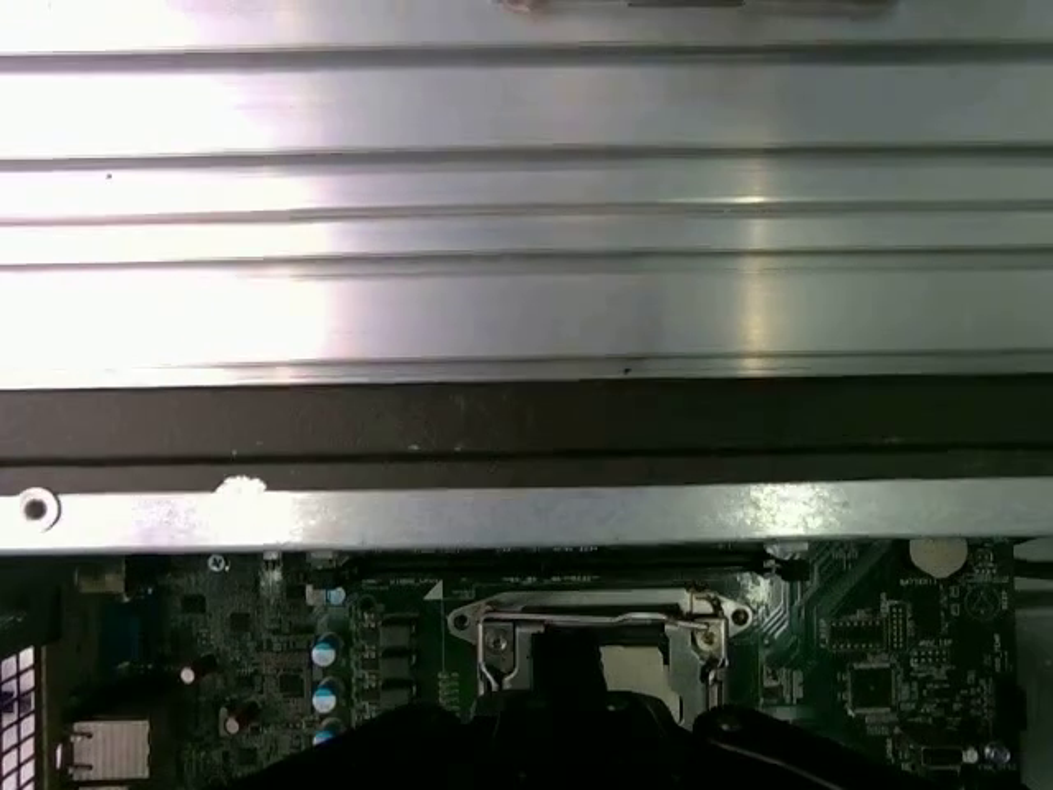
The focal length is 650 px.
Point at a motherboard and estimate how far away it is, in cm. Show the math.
Pixel: (247, 659)
Opposite edges: (91, 666), (1014, 664)
Size in pixels = sqrt((1014 - 91)^2 + (666 - 664)^2) = 923 px
Physical size ≈ 30.8 cm
Depth = focal length * physical size / size in pixels = 650 * 30.8 / 923 = 21.7 cm
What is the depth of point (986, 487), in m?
0.072
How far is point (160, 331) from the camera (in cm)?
24.0
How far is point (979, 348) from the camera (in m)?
0.249
